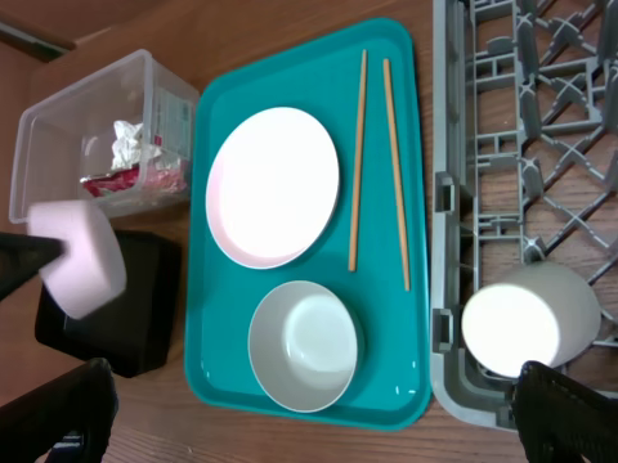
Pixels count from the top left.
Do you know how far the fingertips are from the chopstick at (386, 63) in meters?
Approximately 0.410 meters

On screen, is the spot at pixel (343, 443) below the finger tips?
Yes

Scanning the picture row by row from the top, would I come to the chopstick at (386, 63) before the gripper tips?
Yes

